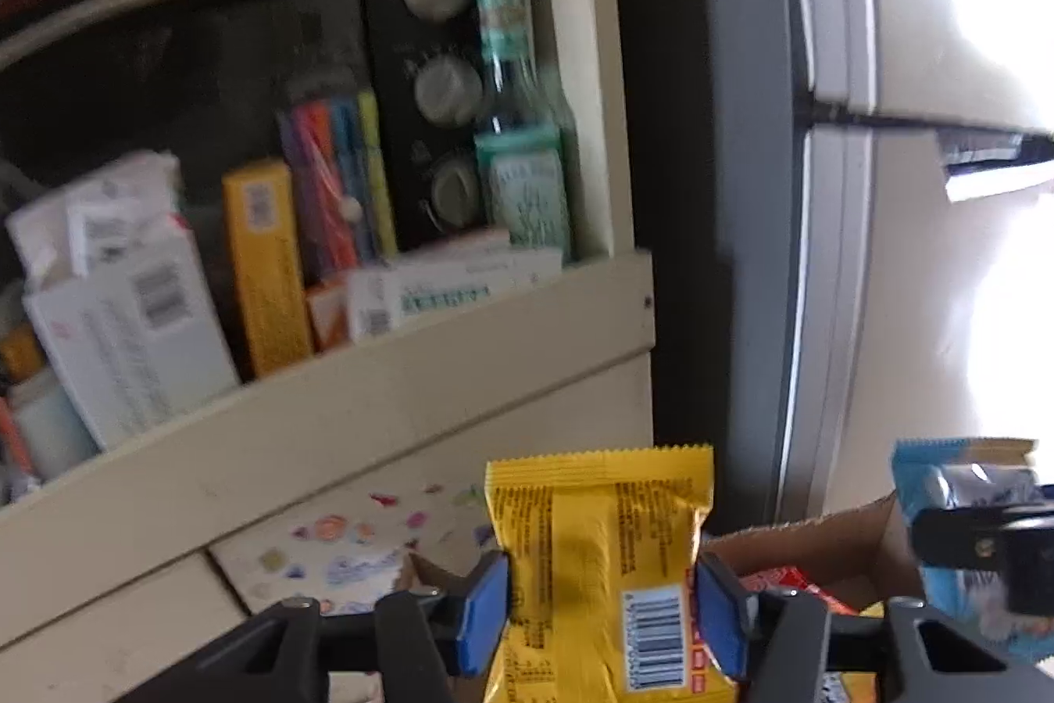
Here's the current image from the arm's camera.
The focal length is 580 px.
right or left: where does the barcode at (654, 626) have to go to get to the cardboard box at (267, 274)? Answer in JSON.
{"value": "left"}
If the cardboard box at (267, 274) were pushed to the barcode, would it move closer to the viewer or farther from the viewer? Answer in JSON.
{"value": "closer"}
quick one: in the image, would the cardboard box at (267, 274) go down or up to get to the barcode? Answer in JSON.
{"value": "down"}
